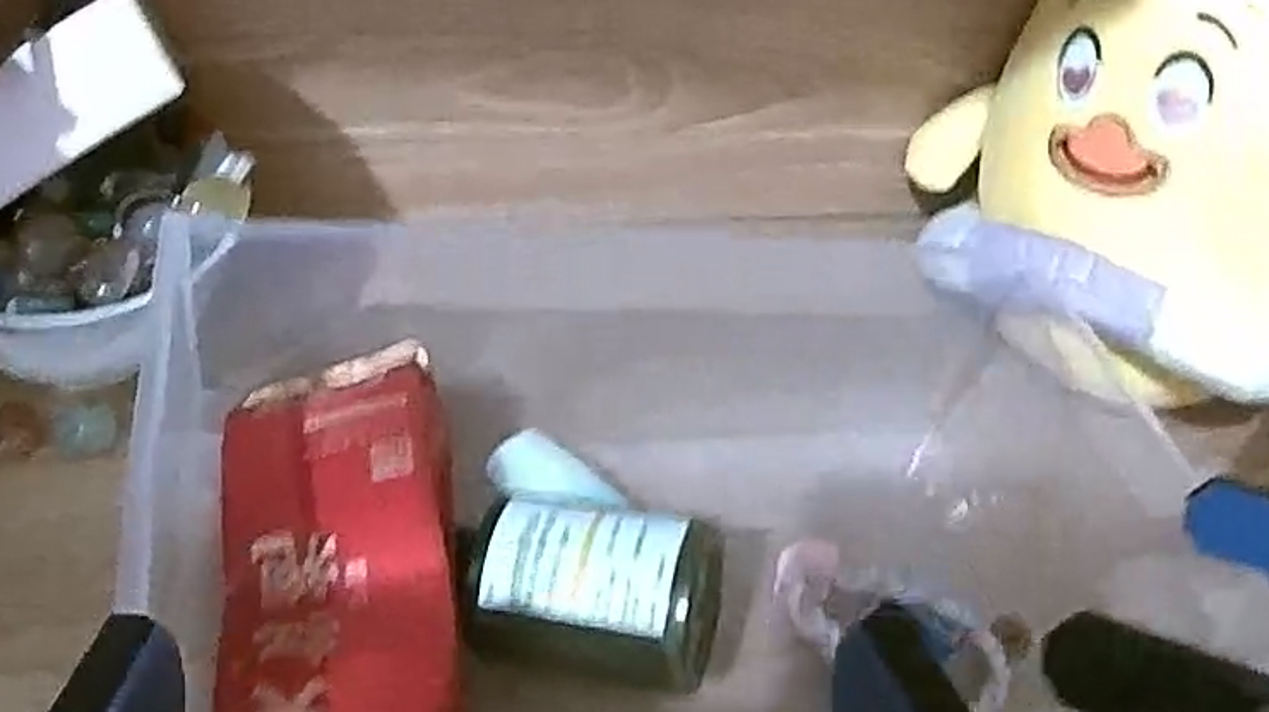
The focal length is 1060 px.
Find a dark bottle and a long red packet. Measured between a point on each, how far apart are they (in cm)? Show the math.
Dark bottle: at (600, 591), depth ~ 22.0 cm
Long red packet: at (334, 652), depth ~ 21.1 cm
Offset in the image plane ~ 5.7 cm
Depth offset = 22.0 - 21.1 = 0.9 cm
Total distance = sqrt(offset in the image plane**2 + depth offset**2) = sqrt(5.7**2 + 0.9**2) = 5.8 cm
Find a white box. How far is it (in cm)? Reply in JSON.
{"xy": [744, 382], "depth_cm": 31.8}
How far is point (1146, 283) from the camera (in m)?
0.295
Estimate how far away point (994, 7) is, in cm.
39.2
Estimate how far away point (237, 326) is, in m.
0.269
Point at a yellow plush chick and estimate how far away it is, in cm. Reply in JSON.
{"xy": [1172, 112], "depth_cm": 29.6}
